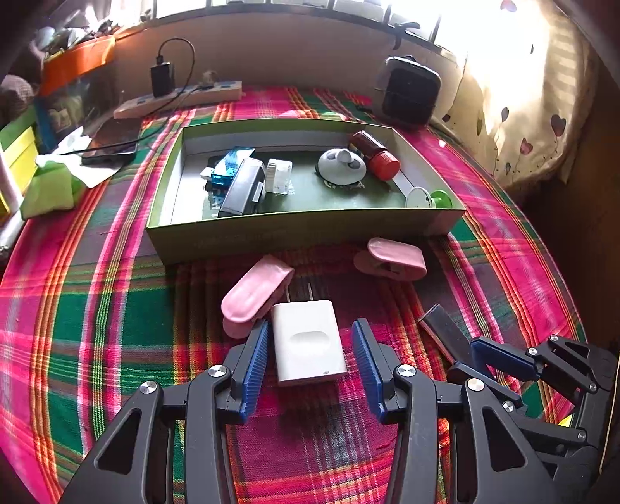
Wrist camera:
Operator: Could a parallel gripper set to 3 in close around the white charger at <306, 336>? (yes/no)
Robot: Yes.
